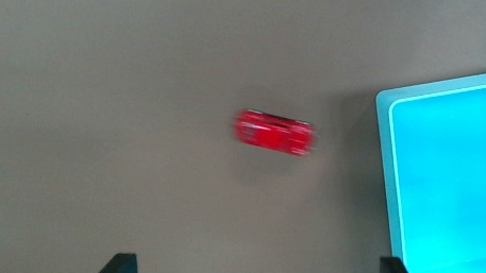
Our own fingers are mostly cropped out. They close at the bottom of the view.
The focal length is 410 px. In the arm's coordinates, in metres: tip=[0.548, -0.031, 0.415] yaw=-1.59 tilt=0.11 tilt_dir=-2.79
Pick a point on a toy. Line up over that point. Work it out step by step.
Toy: at (274, 131)
Where the gripper would land: (265, 91)
Error right in the image: about 0.011 m
Error up in the image: about -0.051 m
Image right, in the arm's axes = (cos(yaw), sin(yaw)) = (cos(-1.59), sin(-1.59)) = (-0.019, -1.000)
Image up, in the arm's axes = (-sin(yaw), cos(yaw)) = (1.000, -0.019)
Move = error right * image right + error up * image up = 0.011 * (-0.019, -1.000) + (-0.051) * (1.000, -0.019) = (-0.051, -0.010) m
Goal = tip + move = (0.548, -0.031) + (-0.051, -0.010) = (0.497, -0.041) m
Length of the move = sqrt((-0.051)^2 + (-0.010)^2) = 0.052 m
Lined up already (within 0.02 m)? 0.052 >= 0.02, so no
